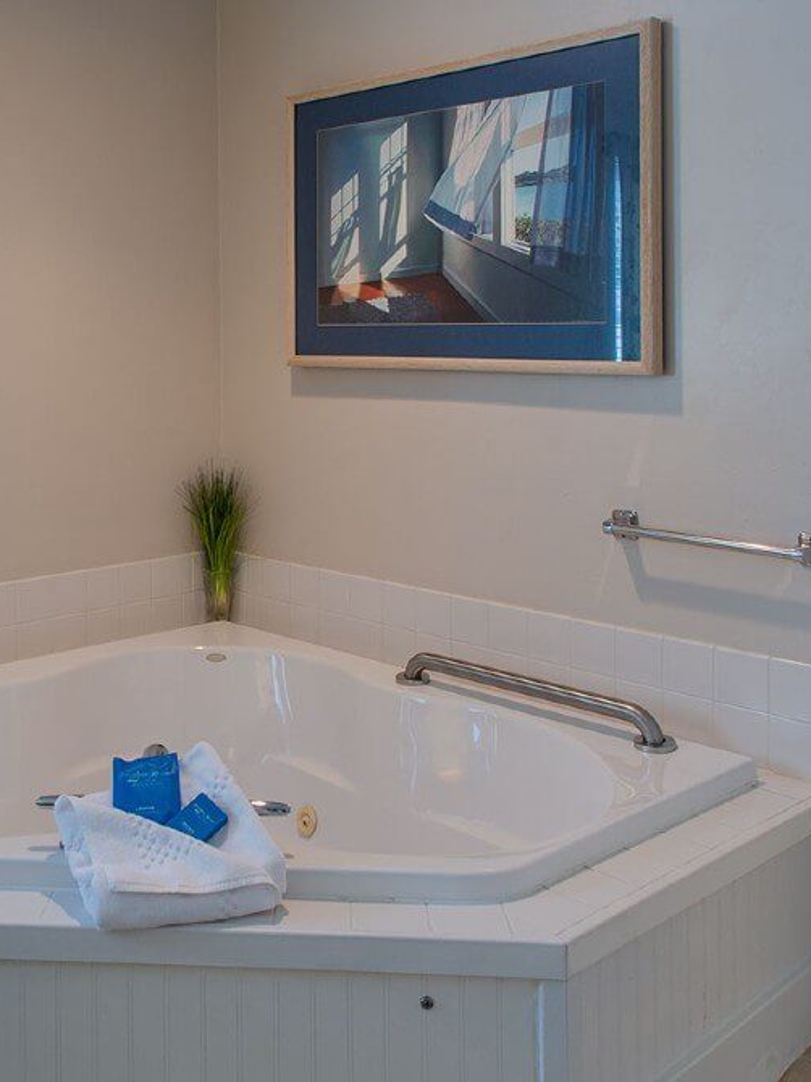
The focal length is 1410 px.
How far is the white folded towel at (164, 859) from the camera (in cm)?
186.5
